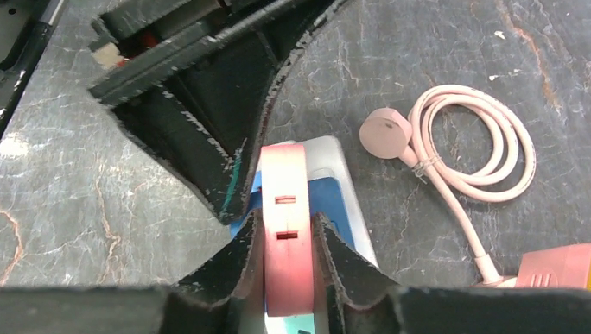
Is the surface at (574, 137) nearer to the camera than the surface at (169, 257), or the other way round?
It looks like the surface at (169, 257) is nearer.

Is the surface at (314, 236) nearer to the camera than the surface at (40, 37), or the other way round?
It looks like the surface at (314, 236) is nearer.

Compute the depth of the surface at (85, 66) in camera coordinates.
The surface at (85, 66) sits about 12.1 inches away.

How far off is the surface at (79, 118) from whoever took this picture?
I'd estimate 11.5 inches.

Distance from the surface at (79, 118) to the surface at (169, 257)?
~5.3 inches

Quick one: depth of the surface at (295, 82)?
Approximately 12.4 inches.

